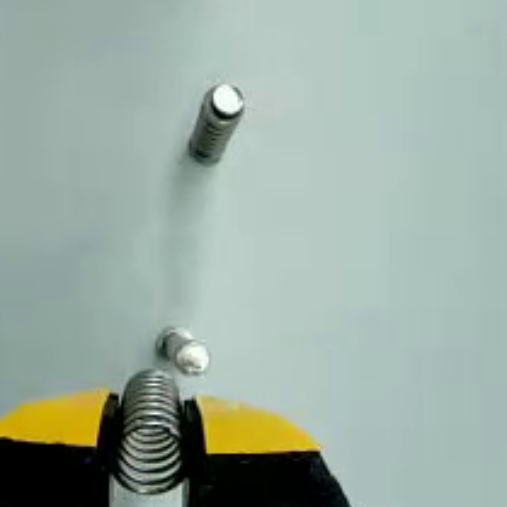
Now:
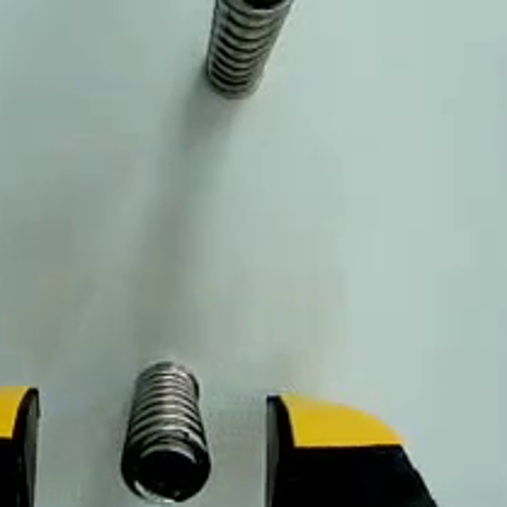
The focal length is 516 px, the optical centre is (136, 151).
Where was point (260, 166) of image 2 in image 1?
[225, 205]
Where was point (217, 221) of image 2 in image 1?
[200, 240]
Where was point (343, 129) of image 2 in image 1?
[276, 180]
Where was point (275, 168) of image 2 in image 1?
[234, 206]
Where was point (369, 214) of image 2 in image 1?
[295, 232]
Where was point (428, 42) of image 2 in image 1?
[333, 120]
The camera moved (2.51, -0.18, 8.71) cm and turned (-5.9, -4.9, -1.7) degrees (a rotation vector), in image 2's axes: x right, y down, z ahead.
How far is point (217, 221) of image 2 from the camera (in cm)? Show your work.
In image 1: (200, 240)
Lens distortion: small
Without the rotation = (200, 240) rotated by (5.9, 4.9, 1.7) degrees = (242, 189)
Shift in y = 189 − 221 = -32 px
Pixels from centre = 189 − 151 = 38 px
Depth = (focal length × move down − pixels from centre × move ahead) ÷ shift = (516 × (-0.18) − 38 × 8.71) ÷ (-32) = (-92.88 − 330.98) ÷ (-32) = -423.86 ÷ (-32) = 13.2 cm
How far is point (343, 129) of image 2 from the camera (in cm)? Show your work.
In image 1: (276, 180)
Lens distortion: too large to triangulate
Depth by eye ≈ 14.2 cm
